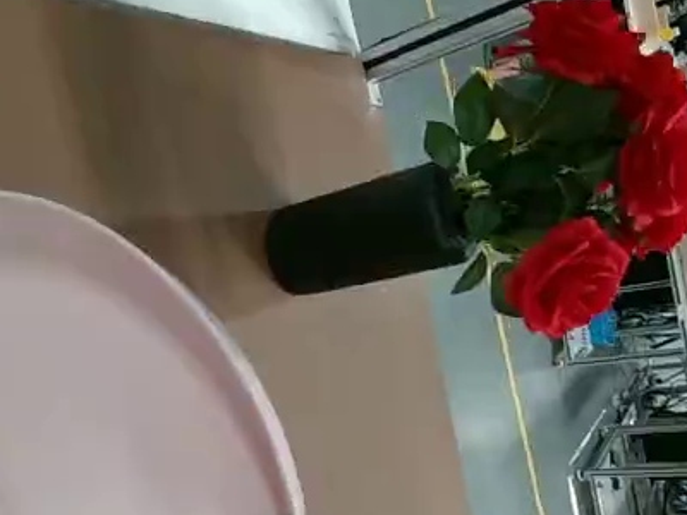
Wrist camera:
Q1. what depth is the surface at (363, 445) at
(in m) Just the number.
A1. 0.740

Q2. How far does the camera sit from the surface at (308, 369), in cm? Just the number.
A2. 68.8

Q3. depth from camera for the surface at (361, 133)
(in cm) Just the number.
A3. 86.6

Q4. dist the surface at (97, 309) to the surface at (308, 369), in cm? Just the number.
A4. 53.1

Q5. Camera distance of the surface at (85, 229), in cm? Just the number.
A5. 15.6

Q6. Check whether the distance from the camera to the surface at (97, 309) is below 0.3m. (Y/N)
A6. Y

